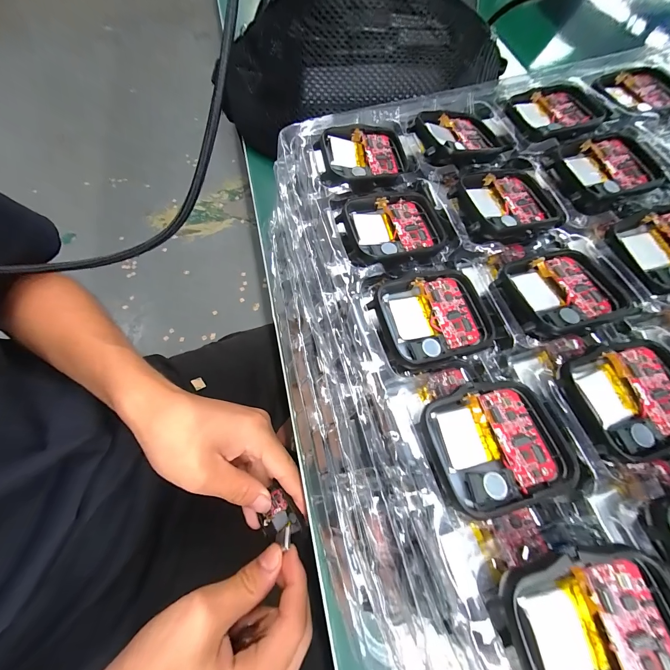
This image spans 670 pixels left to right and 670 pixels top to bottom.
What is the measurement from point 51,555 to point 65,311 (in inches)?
7.88

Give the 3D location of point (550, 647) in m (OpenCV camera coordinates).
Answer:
(0.056, 0.081, 0.074)

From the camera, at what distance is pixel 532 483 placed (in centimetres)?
9.2

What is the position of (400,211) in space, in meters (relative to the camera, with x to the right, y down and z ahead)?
(0.032, -0.060, 0.140)

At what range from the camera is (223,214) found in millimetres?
1130

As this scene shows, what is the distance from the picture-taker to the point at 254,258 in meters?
1.06

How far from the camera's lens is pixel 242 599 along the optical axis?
18.7cm

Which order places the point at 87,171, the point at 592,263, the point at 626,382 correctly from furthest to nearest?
the point at 87,171, the point at 592,263, the point at 626,382

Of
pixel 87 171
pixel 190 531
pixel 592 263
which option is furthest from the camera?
pixel 87 171

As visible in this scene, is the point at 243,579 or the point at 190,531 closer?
the point at 243,579

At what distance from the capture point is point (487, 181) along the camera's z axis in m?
0.15

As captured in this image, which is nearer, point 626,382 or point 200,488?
point 626,382

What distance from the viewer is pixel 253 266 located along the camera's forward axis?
1059 mm

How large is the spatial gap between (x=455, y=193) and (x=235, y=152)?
1325 millimetres

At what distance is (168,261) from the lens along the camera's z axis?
1054mm

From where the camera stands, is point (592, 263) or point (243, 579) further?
point (243, 579)

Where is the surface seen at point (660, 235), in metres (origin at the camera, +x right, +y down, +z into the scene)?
(0.146, -0.044, 0.129)

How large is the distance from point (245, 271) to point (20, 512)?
36.18 inches

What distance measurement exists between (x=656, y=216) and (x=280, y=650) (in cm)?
29.5

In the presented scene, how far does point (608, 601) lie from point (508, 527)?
26 millimetres

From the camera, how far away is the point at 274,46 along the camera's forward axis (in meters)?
0.24

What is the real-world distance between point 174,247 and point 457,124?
113.7cm

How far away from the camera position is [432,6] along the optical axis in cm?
21.2
